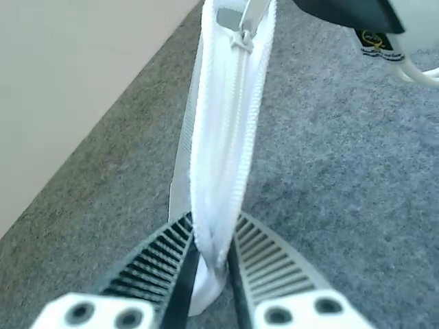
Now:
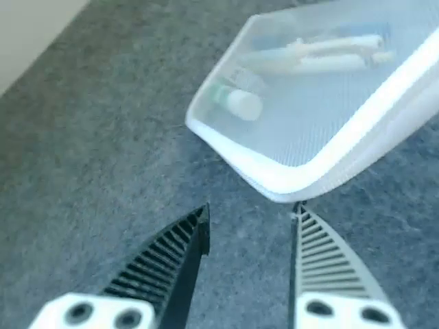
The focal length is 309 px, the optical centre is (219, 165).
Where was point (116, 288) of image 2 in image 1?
on the gripper
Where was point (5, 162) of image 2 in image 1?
out of view
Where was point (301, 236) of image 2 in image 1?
on the gripper
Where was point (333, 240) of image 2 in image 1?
on the gripper
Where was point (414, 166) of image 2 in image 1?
[387, 294]
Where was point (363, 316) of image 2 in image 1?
on the gripper
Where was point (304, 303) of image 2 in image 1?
on the gripper
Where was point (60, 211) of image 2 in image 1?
out of view
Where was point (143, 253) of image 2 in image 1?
on the gripper
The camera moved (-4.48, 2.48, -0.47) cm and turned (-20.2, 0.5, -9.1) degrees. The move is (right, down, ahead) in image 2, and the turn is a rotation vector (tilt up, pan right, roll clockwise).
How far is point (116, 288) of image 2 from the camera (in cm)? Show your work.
Match in image 1: it moves with the camera, so can't triangulate
Depth by eye ~ 8.8 cm
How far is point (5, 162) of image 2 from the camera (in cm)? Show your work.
Match in image 1: out of view, so can't triangulate
Depth by eye ~ 39.5 cm
